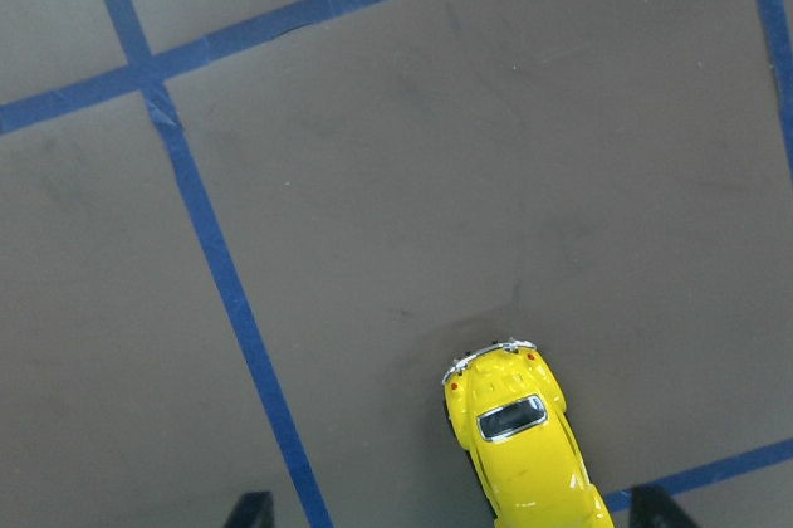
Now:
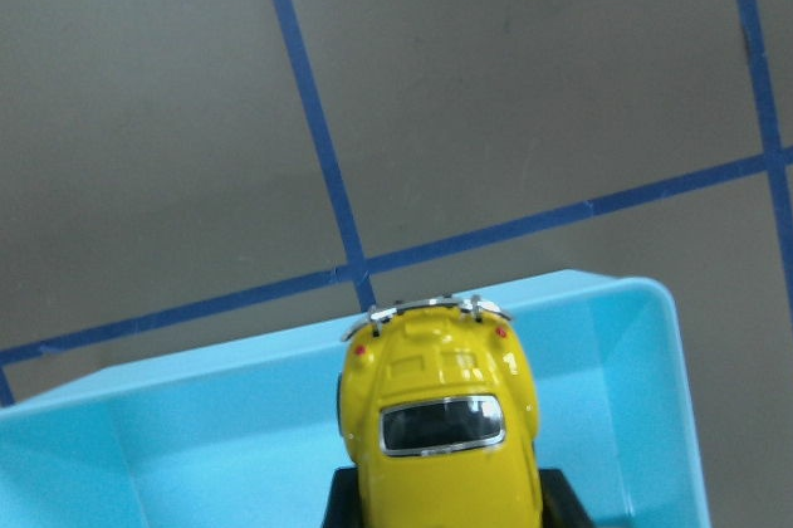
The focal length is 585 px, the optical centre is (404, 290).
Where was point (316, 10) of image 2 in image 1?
[266, 284]
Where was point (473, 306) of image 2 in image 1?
moved
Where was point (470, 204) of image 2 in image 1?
[479, 501]
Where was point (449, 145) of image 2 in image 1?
[449, 435]
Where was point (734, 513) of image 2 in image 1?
out of view
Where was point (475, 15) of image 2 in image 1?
[474, 282]
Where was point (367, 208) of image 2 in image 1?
[349, 512]
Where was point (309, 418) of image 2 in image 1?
out of view
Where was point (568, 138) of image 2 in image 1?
[598, 421]
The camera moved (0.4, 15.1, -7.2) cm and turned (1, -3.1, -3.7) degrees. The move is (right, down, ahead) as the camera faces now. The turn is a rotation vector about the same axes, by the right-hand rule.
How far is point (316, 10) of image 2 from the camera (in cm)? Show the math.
In image 1: (266, 284)
Lens distortion: small
With the camera's turn undone = (266, 284) rotated by (-1, 3.1, 3.7) degrees = (299, 286)
Disparity in y = 286 - 10 = 276 px
Pixels from centre = 286 - 290 = -4 px
Depth = (focal length * move down - pixels from centre * move ahead) / disparity = (585 * 15.1 - (-4) * (-7.2)) / 276 = (8833.5 - 28.8) / 276 = 8804.7 / 276 = 31.9 cm
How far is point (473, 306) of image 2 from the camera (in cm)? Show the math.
In image 1: it moved, so can't triangulate
Depth: about 15.2 cm
